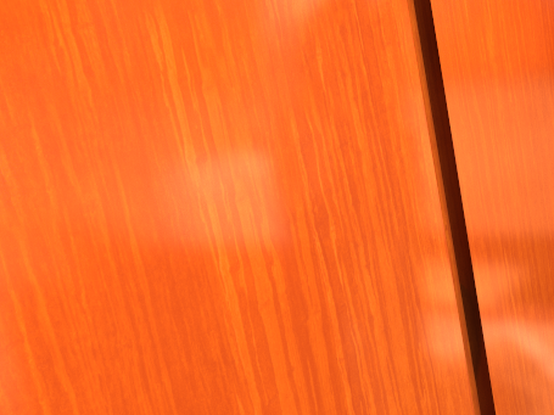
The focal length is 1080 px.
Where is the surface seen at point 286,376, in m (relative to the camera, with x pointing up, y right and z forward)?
(-0.14, 0.01, 0.92)

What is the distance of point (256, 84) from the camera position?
878mm

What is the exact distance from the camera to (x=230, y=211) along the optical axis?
2.80ft

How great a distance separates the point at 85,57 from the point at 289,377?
0.34m

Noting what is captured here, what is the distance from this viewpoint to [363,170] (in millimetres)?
1011

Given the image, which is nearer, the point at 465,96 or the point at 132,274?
the point at 132,274

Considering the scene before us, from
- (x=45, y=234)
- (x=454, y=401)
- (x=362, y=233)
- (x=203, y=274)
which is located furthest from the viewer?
(x=454, y=401)

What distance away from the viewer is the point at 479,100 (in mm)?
1208

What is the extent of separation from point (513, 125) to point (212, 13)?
563mm

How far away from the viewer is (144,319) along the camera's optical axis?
777mm

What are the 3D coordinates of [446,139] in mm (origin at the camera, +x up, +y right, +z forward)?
(78, 193, 1221)

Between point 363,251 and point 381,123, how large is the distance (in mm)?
126

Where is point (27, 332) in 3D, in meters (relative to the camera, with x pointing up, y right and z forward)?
(-0.08, -0.16, 0.69)

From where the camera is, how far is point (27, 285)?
0.69m

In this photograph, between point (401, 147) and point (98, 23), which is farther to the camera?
point (401, 147)

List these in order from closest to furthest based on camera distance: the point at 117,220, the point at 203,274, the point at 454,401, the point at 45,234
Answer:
the point at 45,234 < the point at 117,220 < the point at 203,274 < the point at 454,401

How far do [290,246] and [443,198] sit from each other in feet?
1.05

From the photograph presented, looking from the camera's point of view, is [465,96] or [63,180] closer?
[63,180]

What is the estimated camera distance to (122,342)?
760mm

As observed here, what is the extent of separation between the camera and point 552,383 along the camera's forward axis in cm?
139

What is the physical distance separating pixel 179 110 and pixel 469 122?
48 cm

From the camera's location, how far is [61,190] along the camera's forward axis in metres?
0.71

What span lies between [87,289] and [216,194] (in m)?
0.15
